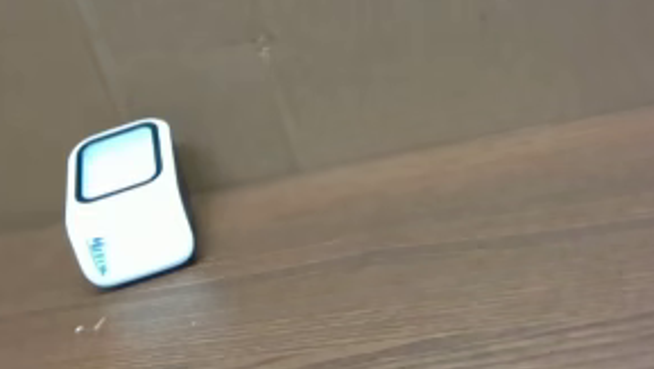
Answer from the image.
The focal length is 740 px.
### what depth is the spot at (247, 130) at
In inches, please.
25.3 inches.

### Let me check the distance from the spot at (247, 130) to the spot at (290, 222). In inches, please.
4.5 inches.

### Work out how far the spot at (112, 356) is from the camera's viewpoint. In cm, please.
46.6 centimeters.

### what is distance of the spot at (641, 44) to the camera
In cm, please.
56.3 centimeters.

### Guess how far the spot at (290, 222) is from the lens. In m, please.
0.568 meters.

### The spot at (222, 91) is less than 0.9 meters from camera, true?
Yes.

